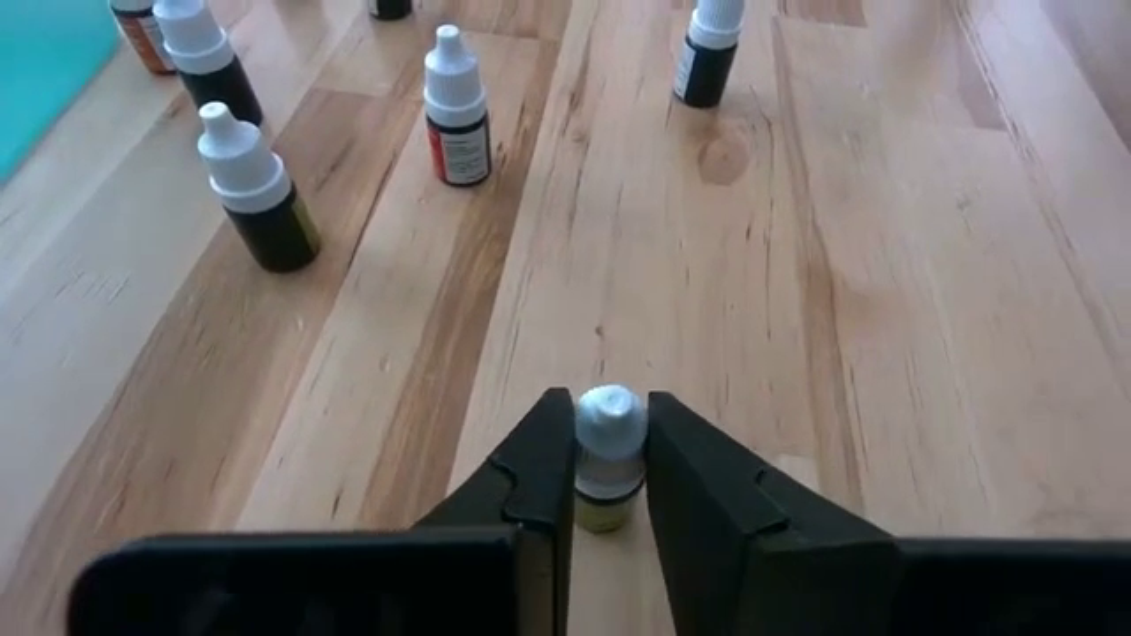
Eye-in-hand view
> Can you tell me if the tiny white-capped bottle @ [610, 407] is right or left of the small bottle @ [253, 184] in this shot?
Right
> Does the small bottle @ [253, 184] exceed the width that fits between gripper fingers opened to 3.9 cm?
Nope
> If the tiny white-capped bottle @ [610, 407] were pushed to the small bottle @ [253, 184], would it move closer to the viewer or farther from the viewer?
Farther
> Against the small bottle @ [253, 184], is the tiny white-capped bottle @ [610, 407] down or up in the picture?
Down
